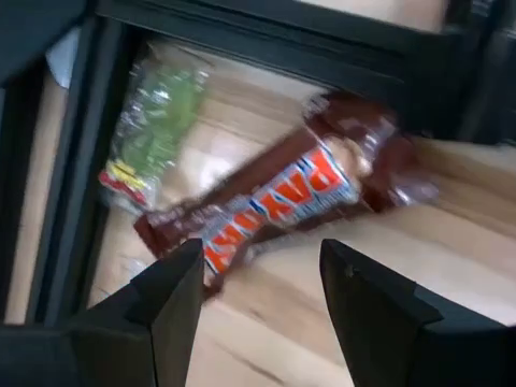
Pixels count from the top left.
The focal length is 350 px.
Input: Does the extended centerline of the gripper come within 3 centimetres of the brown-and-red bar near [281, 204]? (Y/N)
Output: Y
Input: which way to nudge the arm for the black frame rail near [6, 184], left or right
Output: left
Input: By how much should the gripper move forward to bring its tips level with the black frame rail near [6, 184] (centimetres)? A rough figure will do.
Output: 6 centimetres
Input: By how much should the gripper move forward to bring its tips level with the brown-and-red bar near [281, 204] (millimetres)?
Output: 11 millimetres
